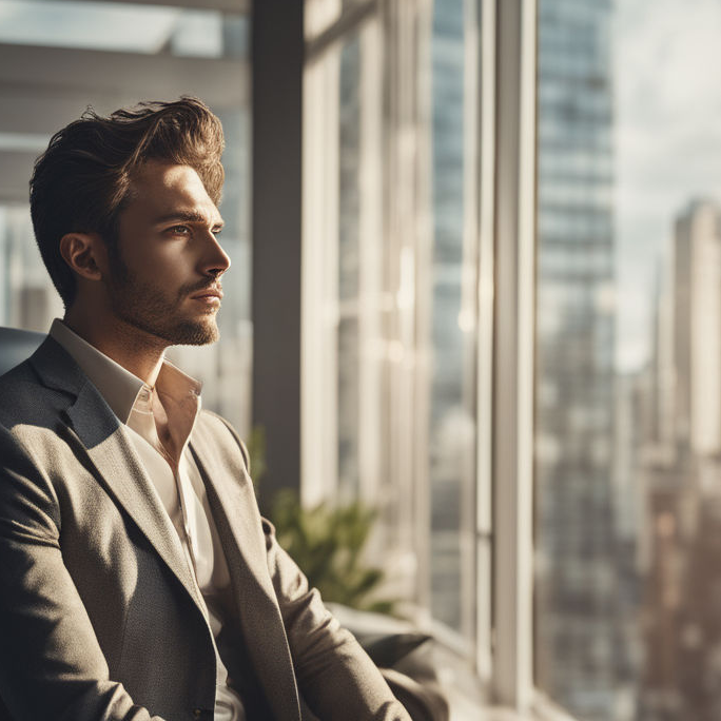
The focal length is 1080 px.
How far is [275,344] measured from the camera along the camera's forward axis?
208 inches

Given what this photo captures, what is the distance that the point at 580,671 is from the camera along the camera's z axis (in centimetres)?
381

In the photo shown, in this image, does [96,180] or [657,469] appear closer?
[96,180]

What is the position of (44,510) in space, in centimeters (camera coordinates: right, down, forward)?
(-38, 18, 130)

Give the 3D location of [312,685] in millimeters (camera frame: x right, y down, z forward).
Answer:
(-72, 487, 1604)

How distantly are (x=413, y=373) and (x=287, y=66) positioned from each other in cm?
162

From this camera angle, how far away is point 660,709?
3.34m

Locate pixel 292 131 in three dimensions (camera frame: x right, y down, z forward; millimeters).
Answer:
(-327, -1105, 5297)

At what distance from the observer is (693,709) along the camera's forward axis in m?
3.15

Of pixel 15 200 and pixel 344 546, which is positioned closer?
pixel 344 546

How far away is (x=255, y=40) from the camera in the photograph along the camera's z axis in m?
5.40

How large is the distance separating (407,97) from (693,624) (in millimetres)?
2966

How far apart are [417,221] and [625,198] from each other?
1.66 m

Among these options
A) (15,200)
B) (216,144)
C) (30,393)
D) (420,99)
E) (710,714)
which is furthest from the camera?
(15,200)

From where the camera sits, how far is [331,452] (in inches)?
255

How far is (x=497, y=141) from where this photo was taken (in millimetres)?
4169

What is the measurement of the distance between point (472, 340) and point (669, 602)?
162 cm

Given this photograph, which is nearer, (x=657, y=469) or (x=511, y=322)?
(x=657, y=469)

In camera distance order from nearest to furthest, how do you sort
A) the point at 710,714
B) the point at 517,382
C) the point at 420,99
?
the point at 710,714
the point at 517,382
the point at 420,99

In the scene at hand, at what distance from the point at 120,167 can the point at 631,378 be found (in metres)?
2.33

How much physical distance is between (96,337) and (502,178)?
2814 millimetres

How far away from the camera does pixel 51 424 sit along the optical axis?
4.53ft

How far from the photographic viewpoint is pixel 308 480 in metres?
6.60
